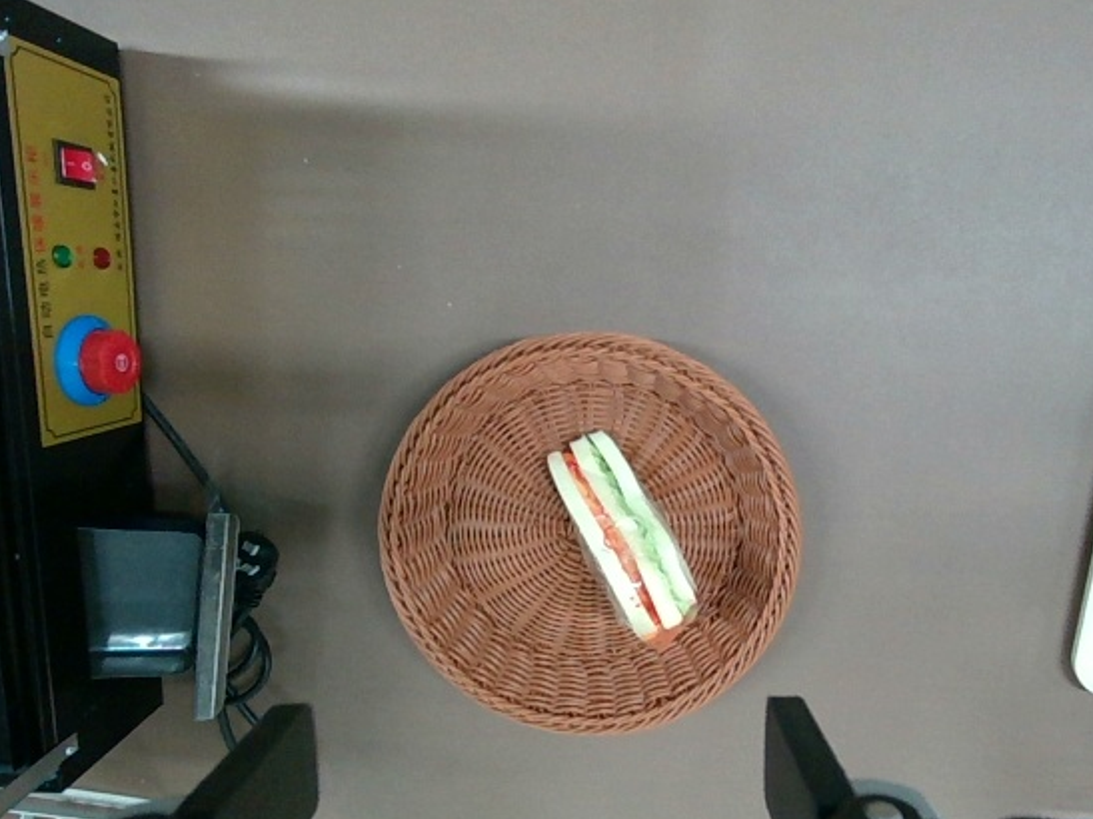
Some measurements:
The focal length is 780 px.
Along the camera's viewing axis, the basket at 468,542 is 58 centimeters out.
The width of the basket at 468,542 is 29 centimeters.
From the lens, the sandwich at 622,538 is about 50 centimeters away.
